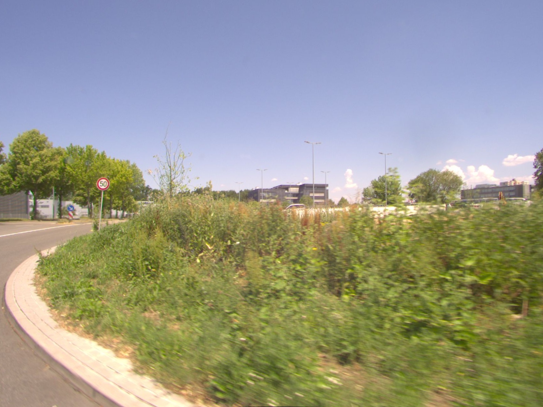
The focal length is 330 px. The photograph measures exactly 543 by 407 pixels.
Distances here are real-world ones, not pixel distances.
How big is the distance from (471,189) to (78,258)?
87894 millimetres

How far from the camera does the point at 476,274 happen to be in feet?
15.4

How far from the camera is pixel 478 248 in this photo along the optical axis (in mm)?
4447

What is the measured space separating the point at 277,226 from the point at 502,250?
386cm

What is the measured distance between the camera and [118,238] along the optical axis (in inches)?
377

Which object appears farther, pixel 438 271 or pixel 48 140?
pixel 48 140

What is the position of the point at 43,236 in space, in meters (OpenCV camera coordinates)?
(-11.53, 1.61, 16.95)

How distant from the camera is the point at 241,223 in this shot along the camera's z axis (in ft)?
26.3

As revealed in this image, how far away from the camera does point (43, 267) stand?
25.4ft

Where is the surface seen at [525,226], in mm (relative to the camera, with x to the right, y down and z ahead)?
(3721, 326, 4817)

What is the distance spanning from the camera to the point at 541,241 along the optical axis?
4181mm

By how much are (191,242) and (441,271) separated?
5.56m

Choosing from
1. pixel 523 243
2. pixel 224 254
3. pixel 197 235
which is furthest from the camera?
pixel 197 235

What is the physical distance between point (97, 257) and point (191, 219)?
251cm

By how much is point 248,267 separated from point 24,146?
4219cm

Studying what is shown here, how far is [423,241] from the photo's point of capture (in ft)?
14.9

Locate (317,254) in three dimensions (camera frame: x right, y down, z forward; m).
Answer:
(0.78, 0.85, 5.67)

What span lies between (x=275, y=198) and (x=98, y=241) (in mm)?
6049

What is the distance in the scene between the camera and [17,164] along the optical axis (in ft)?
125

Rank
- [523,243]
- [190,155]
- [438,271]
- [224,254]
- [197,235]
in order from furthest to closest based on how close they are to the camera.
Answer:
[190,155] → [197,235] → [224,254] → [438,271] → [523,243]

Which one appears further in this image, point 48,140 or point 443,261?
point 48,140

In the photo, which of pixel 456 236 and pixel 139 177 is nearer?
pixel 456 236

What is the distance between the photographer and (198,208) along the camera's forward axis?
894cm
